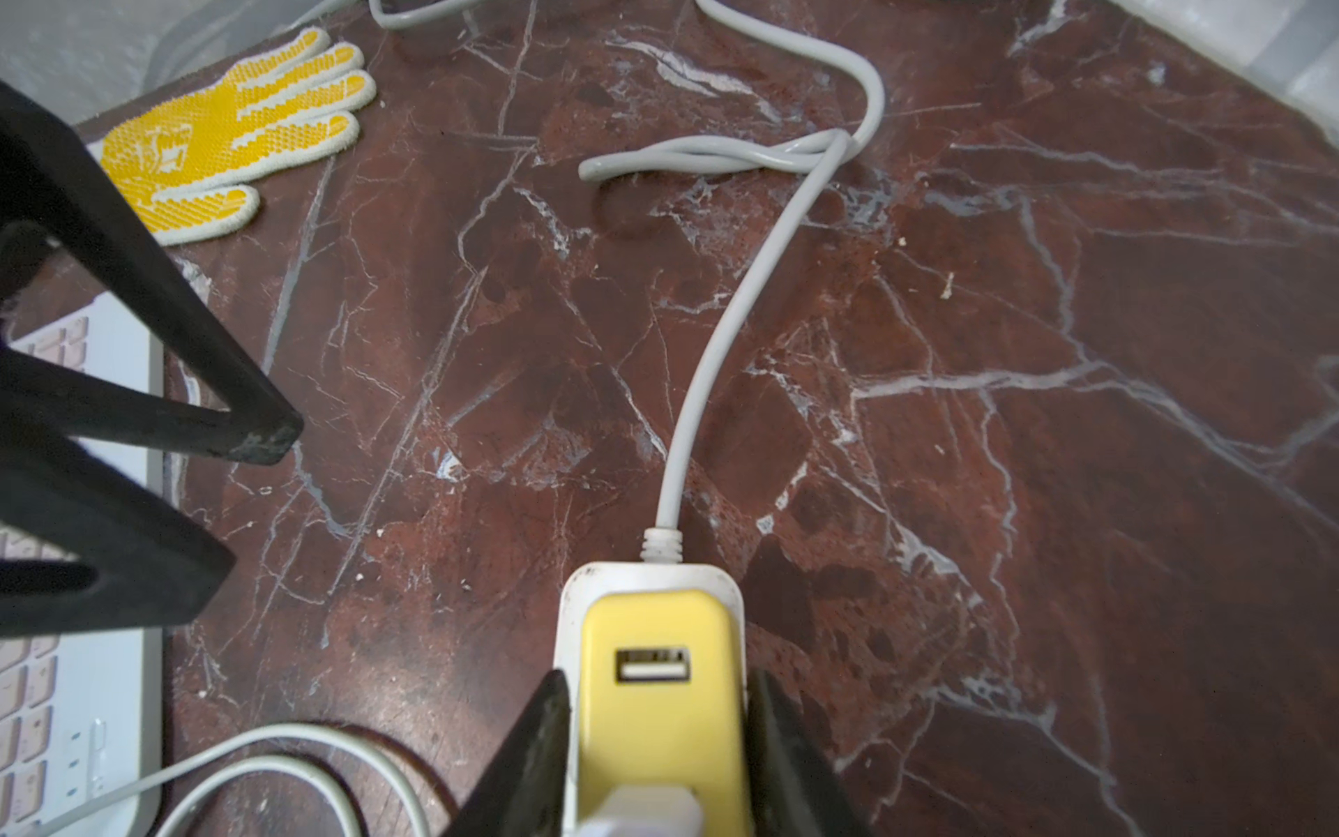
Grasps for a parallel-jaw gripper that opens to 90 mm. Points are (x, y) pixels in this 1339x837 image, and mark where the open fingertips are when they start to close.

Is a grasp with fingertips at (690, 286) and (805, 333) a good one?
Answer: Yes

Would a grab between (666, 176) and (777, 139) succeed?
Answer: No

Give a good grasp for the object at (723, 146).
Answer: [[706, 287], [834, 246]]

